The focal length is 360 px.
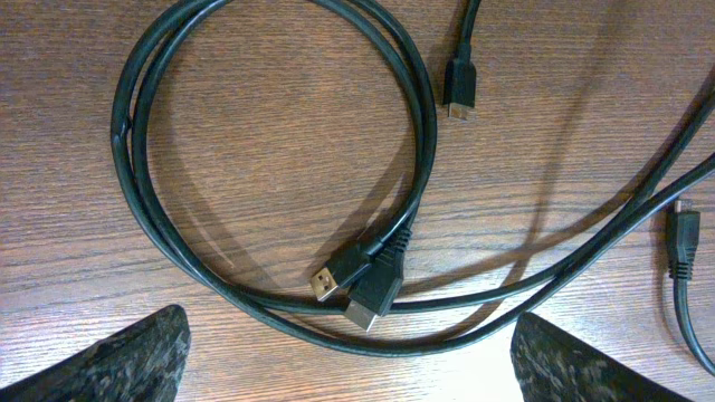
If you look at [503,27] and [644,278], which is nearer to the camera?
[503,27]

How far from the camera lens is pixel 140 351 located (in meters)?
0.072

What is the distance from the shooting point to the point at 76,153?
0.522ft

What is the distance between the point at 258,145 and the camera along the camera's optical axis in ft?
0.555

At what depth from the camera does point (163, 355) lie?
0.081m

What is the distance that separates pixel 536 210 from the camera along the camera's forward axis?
0.194m

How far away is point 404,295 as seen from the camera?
190 millimetres

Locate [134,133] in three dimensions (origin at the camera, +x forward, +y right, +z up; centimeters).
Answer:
(15.4, -9.6, 2.9)

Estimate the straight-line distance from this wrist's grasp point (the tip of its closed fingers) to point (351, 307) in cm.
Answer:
8.4

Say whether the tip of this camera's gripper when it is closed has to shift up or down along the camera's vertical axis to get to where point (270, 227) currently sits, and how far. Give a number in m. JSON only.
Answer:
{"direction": "up", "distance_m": 0.021}

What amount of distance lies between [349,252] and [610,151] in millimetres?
152

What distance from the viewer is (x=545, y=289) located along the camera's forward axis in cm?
19.7

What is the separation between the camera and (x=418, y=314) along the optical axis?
0.192m

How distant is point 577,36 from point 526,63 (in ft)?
0.101

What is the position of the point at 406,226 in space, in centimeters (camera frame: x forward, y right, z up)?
(17.9, 2.3, -1.2)

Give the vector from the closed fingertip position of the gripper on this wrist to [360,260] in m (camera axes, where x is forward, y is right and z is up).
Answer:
(0.075, 0.002, 0.006)

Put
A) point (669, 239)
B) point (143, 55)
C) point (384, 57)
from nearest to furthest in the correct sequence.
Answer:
point (143, 55), point (384, 57), point (669, 239)

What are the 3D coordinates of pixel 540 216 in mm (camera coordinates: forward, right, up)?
(194, 97, -8)

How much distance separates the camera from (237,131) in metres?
0.167

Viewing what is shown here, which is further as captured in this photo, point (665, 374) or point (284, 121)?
point (665, 374)

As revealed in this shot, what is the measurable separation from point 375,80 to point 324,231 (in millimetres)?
77

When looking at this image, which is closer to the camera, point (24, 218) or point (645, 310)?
point (24, 218)

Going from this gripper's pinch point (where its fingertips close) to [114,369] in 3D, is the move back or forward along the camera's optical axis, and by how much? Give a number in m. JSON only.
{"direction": "back", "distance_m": 0.030}

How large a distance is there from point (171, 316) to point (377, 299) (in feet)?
0.341

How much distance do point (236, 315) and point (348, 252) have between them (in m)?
0.064

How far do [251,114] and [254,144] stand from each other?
14mm

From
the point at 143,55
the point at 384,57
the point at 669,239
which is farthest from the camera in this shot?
the point at 669,239
